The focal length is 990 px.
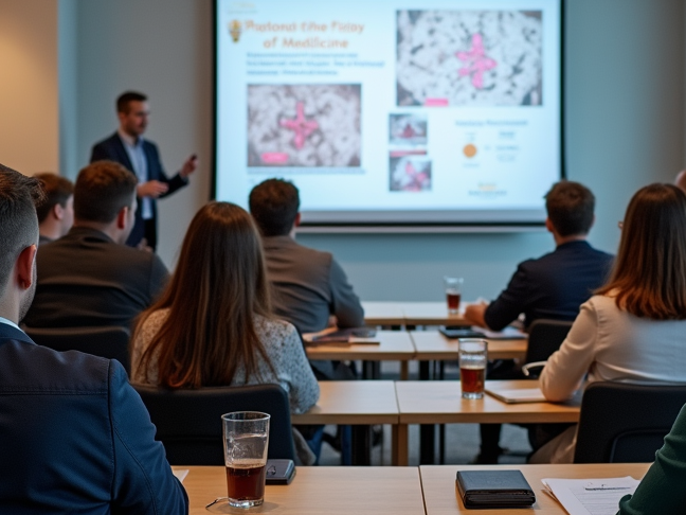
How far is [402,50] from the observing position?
7.42 metres

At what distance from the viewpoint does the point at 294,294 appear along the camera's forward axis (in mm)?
3771

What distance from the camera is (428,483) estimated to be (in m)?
1.94

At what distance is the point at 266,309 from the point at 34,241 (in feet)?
3.45

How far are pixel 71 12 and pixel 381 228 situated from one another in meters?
2.84

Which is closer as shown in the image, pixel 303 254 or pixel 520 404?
pixel 520 404

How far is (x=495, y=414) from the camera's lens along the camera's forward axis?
2.55 meters

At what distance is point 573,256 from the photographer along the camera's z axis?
3609mm

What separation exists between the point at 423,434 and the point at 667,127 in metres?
5.31

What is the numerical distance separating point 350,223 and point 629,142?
7.53 feet

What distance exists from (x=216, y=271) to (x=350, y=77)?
5.20m

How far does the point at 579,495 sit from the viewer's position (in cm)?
184

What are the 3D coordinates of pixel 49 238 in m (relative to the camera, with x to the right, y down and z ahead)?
(-1.17, -0.08, 4.07)

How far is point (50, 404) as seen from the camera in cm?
139

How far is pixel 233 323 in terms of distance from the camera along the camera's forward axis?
241 centimetres

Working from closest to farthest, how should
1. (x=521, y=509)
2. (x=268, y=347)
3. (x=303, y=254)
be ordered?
(x=521, y=509) → (x=268, y=347) → (x=303, y=254)

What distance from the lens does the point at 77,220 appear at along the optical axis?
358cm

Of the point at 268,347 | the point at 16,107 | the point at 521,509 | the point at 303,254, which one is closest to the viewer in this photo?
the point at 521,509

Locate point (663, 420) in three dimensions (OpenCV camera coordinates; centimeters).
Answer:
(74, 38, 227)

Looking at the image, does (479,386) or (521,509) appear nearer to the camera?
(521,509)

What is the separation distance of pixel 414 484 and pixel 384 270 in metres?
5.83

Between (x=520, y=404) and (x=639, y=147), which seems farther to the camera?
(x=639, y=147)

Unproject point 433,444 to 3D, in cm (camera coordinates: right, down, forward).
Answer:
(29, 59, 315)
